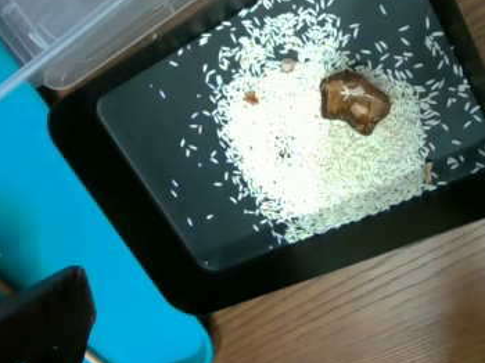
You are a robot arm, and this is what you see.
how far do I still have to push forward to be even with the black tray @ column 204, row 284
Answer in m. Round it. Answer in JSON.
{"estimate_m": 0.20}
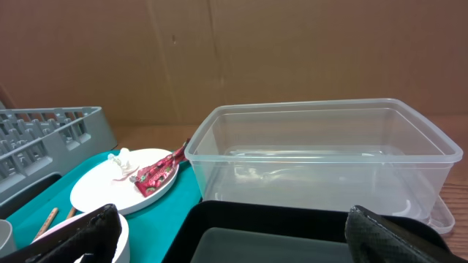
how far do I still have to push forward to be even with the red snack wrapper
Answer in m. Round it. Answer in JSON.
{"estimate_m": 0.27}
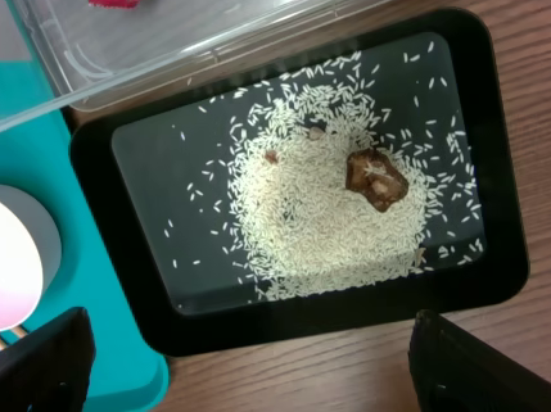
how far do I still have to push forward to be even with the black tray @ column 197, row 317
Answer in m. Round it. Answer in JSON.
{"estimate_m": 0.20}
